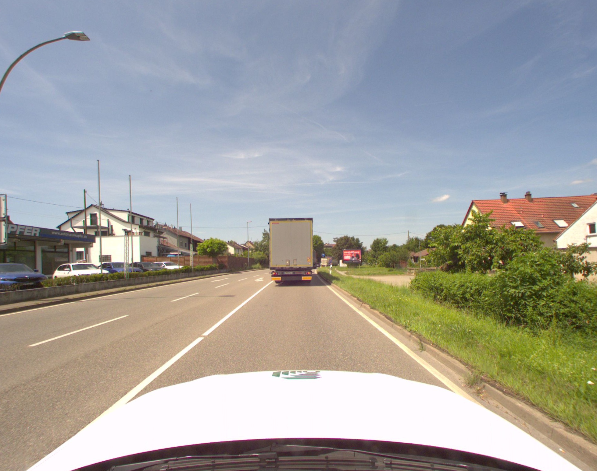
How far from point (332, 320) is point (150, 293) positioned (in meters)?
10.7

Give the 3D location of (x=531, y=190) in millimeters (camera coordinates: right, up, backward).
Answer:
(29644, 5514, -38956)

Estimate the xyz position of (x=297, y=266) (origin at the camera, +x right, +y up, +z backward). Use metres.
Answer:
(-0.11, -1.78, -16.96)

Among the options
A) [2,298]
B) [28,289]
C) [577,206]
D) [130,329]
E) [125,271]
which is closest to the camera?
[130,329]

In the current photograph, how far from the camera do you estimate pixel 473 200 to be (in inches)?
1554

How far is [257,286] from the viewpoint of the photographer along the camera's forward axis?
17.4 meters

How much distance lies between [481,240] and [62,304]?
648 inches

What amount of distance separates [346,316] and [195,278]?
65.3 ft

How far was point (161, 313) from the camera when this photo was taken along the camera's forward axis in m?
8.51

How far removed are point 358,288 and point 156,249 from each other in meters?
37.6

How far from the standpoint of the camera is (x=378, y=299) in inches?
370

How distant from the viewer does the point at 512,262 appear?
7.43m

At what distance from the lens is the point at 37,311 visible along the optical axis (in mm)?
9129

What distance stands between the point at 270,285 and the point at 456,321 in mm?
13544

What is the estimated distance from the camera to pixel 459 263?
12574 mm

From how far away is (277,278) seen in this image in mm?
16944

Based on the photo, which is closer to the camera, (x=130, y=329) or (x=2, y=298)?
(x=130, y=329)

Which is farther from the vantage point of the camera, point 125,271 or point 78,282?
point 125,271

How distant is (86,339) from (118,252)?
1477 inches

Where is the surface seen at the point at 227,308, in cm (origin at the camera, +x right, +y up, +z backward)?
(-227, -233, -924)

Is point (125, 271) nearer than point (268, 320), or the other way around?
point (268, 320)

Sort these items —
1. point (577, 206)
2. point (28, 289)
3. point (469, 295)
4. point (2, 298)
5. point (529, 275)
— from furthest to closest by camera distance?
point (577, 206) > point (28, 289) > point (2, 298) > point (469, 295) > point (529, 275)

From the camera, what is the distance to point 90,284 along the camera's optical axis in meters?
14.5
